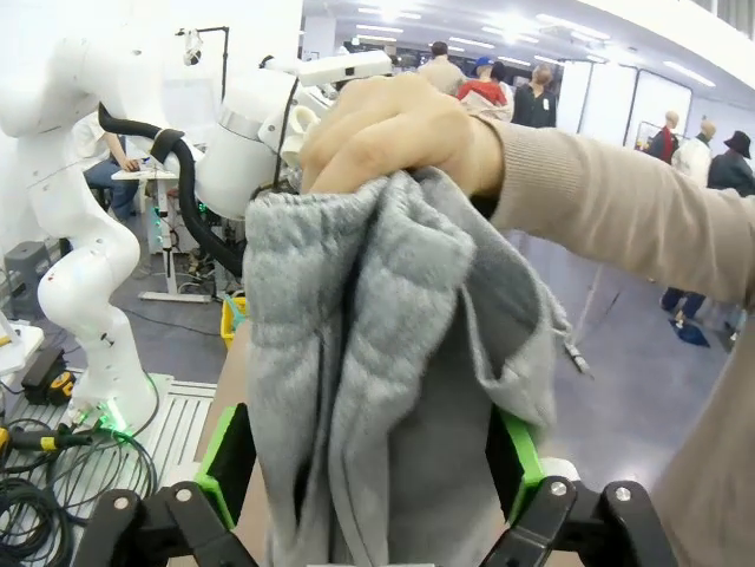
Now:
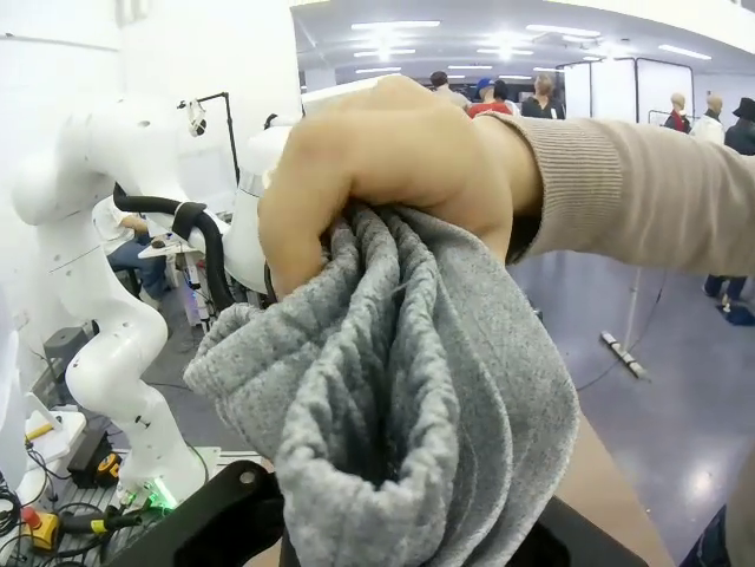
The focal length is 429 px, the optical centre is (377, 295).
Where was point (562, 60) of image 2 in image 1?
[565, 54]
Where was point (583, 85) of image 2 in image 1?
[580, 83]
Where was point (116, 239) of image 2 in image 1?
[91, 157]
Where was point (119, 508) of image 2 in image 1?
[70, 427]
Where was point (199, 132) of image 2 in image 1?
[193, 62]
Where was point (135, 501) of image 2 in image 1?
[85, 421]
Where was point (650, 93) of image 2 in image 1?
[646, 105]
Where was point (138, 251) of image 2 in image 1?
[112, 172]
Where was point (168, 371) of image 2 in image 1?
[124, 295]
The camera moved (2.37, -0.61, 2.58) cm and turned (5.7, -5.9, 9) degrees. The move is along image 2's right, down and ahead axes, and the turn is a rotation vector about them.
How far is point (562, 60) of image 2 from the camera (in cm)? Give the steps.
In image 1: (565, 54)
Lens distortion: too large to triangulate
Estimated depth ~ 514.2 cm
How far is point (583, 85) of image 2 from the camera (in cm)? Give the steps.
In image 1: (580, 83)
Lens distortion: too large to triangulate
Estimated depth ~ 499.2 cm
